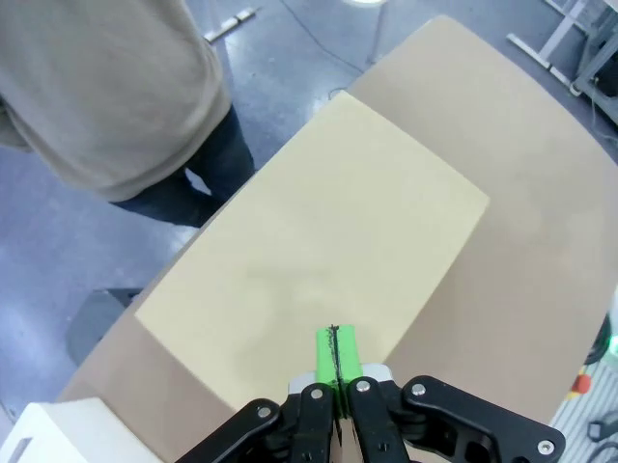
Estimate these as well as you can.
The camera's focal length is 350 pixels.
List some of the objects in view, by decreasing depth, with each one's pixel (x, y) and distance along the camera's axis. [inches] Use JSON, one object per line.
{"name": "beige rectangular board", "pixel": [353, 220], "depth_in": 13.6}
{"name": "white box", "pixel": [81, 431], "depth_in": 11.5}

